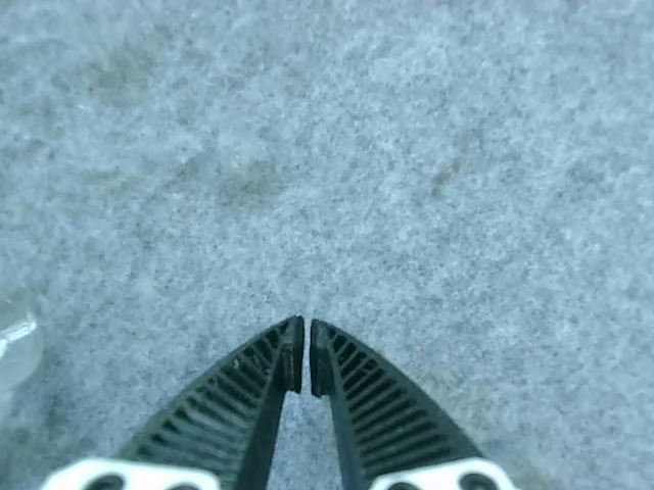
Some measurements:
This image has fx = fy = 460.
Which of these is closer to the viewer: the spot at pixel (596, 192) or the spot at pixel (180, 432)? spot at pixel (180, 432)
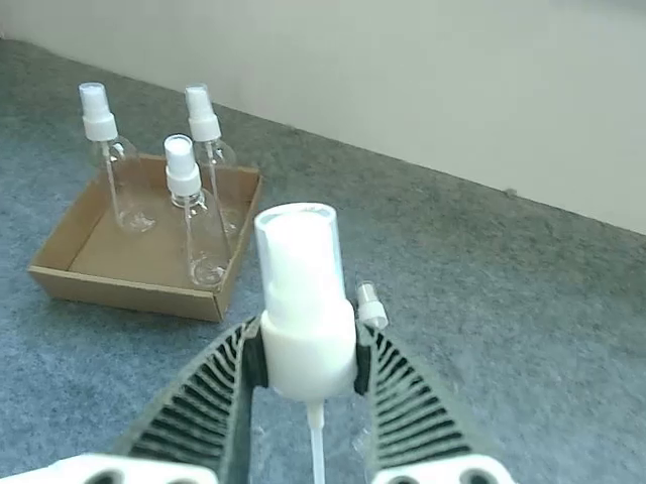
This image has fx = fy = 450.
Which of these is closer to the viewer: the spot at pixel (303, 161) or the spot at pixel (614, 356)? spot at pixel (614, 356)
